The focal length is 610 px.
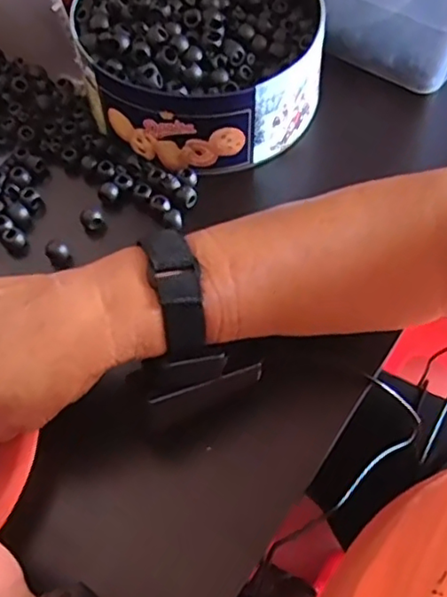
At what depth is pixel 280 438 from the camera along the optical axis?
0.391m

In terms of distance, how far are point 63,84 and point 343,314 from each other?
0.314 metres

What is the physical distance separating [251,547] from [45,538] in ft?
0.420

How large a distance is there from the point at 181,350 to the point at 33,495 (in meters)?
0.144

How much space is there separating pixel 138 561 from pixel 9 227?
0.243 metres

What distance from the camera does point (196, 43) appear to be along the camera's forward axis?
0.431 metres

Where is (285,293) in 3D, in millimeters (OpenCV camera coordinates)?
(31, -3, 309)

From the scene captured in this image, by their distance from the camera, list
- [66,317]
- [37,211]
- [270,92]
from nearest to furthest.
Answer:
1. [66,317]
2. [270,92]
3. [37,211]

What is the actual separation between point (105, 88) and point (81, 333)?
21.2 cm

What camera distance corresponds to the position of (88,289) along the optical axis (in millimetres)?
301

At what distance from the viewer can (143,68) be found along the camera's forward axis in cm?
42.3

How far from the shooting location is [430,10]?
442mm

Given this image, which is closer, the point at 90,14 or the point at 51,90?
the point at 90,14

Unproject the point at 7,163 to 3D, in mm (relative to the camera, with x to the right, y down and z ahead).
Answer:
(-164, -102, 464)

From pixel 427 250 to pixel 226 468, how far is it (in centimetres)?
18.7

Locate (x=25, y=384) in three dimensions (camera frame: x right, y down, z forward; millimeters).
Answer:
(-95, 41, 290)

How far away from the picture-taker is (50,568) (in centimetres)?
36.1

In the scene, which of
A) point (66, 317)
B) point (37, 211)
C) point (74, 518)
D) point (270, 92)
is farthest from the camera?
point (37, 211)

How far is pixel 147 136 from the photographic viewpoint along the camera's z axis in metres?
0.442

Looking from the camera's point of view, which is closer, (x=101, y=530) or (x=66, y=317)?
(x=66, y=317)

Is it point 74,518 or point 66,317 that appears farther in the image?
point 74,518

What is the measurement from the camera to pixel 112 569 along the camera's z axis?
372 millimetres

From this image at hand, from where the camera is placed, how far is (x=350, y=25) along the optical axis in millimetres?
499
